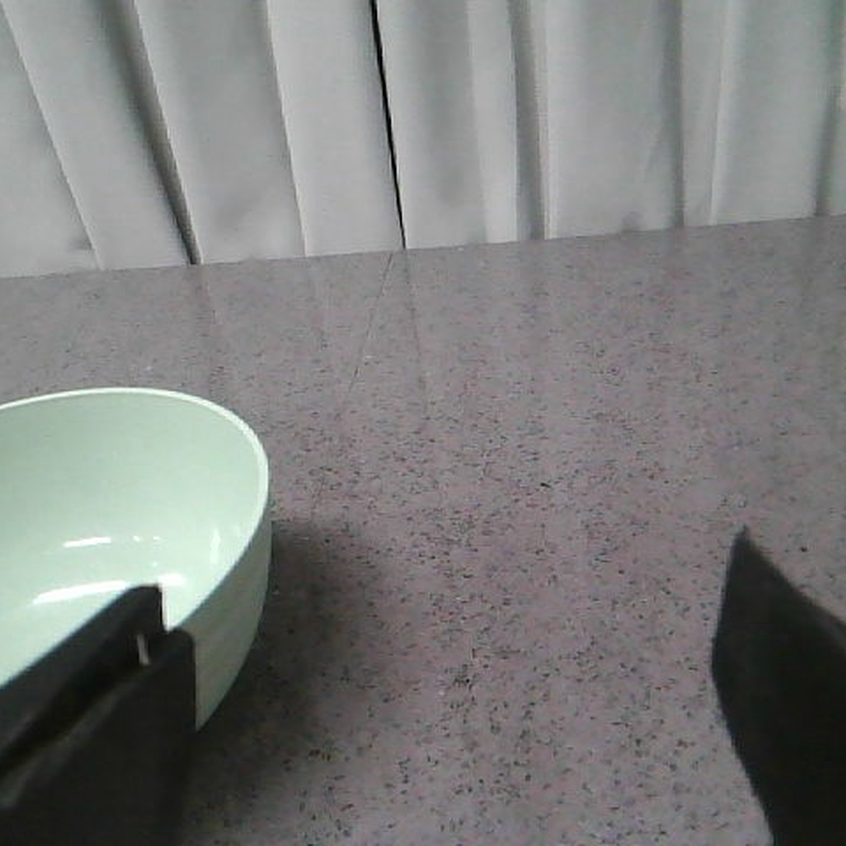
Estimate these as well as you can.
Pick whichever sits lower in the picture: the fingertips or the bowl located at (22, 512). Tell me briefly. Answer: The fingertips are lower in the picture.
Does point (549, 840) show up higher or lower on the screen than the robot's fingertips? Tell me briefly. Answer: In the picture, point (549, 840) appears lower than the robot's fingertips.
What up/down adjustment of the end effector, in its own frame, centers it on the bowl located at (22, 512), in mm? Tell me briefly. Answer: You'd move 114mm down.
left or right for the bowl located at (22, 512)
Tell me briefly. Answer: Going by the photo, left.
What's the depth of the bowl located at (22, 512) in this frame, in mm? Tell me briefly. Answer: Estimated at 396mm.
